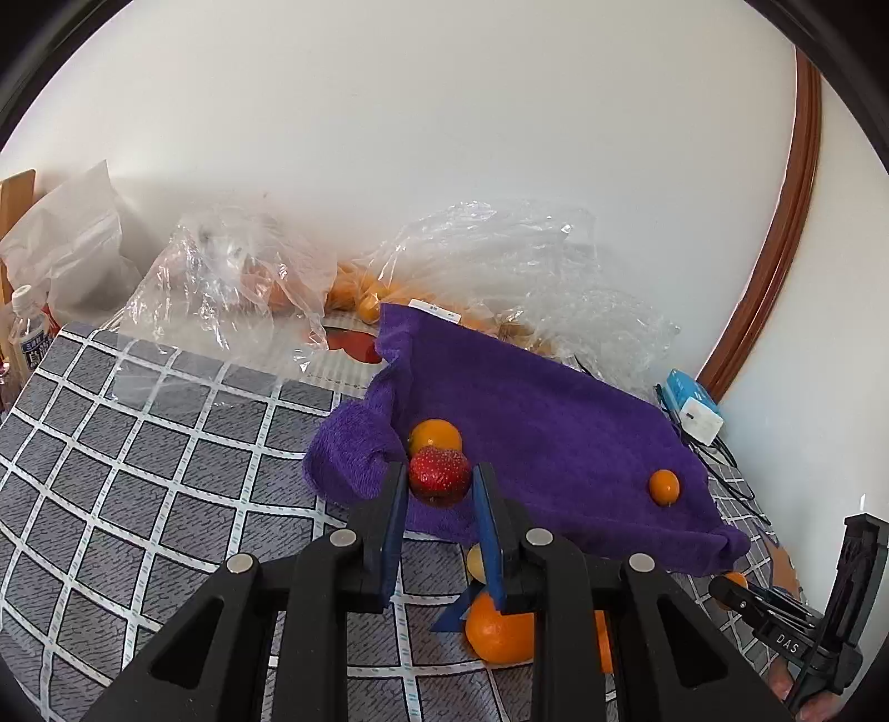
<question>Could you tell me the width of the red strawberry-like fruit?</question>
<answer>2.1 cm.</answer>
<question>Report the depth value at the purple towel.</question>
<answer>29.3 cm.</answer>
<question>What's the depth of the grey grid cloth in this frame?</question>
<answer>16.3 cm.</answer>
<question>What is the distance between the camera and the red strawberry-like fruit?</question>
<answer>11.1 cm.</answer>
